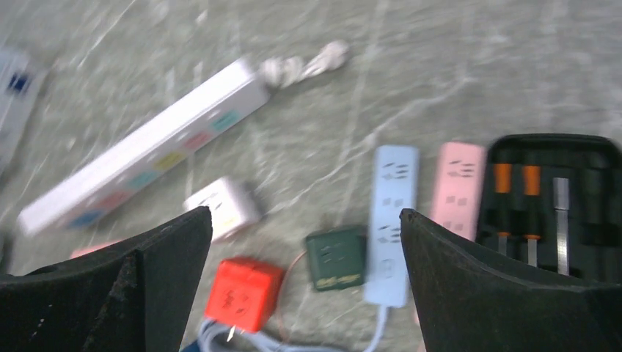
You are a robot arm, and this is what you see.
Tell me whether the spot at pixel (438, 26) is closer to the camera than the long white socket strip at (147, 158).
Options: Yes | No
No
How far is it from the long white socket strip at (147, 158) over to the white cube plug at (224, 207)?
Options: 5 cm | 10 cm | 20 cm
10 cm
is the camera less than 14 cm away from the red cube at (246, 294)
Options: Yes | No
No
What is the Euclidean distance between the red cube at (246, 294) and the spot at pixel (438, 26)?
Options: 133 cm | 72 cm | 40 cm
40 cm
is the white cube plug at (224, 207) nearer to camera compared to the spot at pixel (139, 296)
Options: Yes | No
No
If you measured straight from the spot at pixel (312, 61) to the spot at pixel (568, 83) with a ruler, what would you get?
Options: 15 cm | 31 cm
31 cm
What's the range from the camera to the spot at pixel (568, 83)?
Options: 63 cm | 106 cm | 178 cm | 38 cm
38 cm
